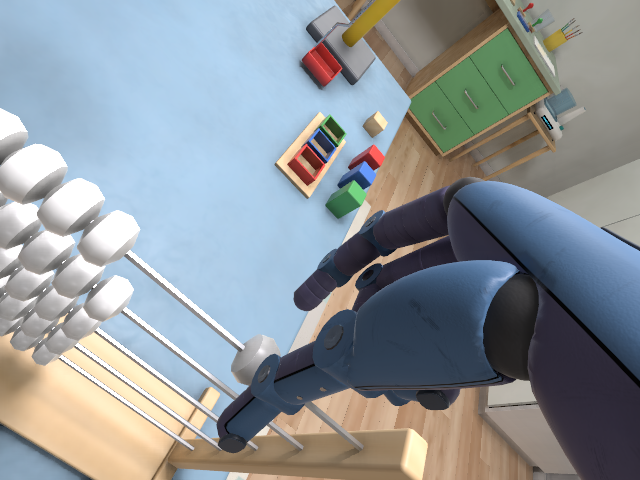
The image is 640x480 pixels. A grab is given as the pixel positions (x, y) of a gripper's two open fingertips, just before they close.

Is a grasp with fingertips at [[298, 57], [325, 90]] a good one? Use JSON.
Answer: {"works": true}

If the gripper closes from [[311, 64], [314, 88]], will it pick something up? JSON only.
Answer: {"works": true}

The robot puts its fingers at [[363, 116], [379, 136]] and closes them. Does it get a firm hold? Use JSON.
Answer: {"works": true}

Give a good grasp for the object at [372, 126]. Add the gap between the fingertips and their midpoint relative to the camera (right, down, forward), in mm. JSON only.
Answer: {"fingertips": [[363, 117], [380, 136]], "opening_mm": 59, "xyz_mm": [116, -253, 889]}

